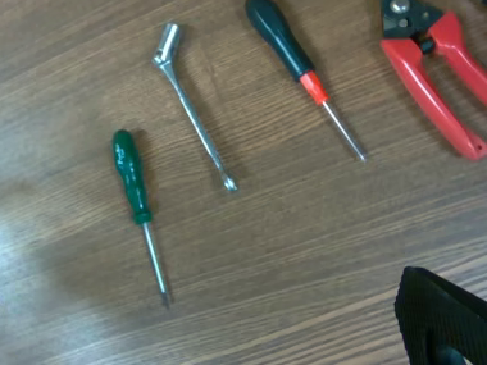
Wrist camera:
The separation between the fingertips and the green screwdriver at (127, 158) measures 22.5 cm.
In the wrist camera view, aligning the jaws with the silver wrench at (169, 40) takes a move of 2.2 cm to the left and 0.2 cm up.
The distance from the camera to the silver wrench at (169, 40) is 32.7 cm.
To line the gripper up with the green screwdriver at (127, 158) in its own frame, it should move 5.3 cm to the left and 7.6 cm down.
